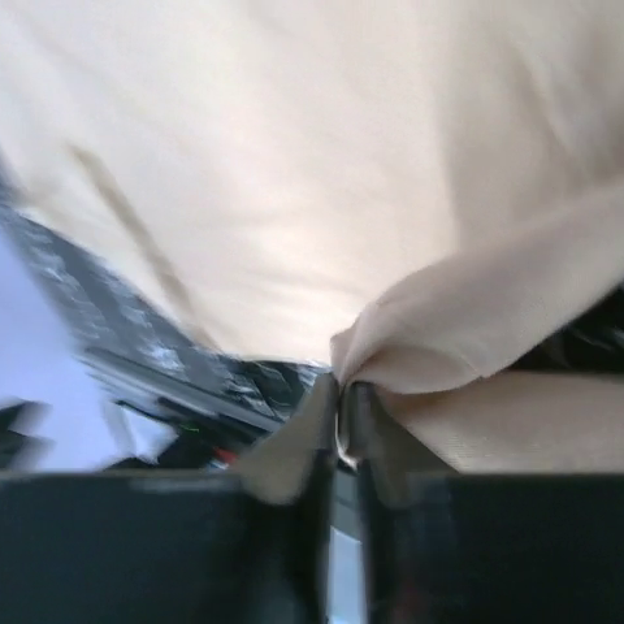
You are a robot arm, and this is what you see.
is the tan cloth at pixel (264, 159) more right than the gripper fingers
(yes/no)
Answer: no
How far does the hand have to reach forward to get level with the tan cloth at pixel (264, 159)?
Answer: ~6.2 in
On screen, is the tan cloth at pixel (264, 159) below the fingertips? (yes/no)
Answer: no
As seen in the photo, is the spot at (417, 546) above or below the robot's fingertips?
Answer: below
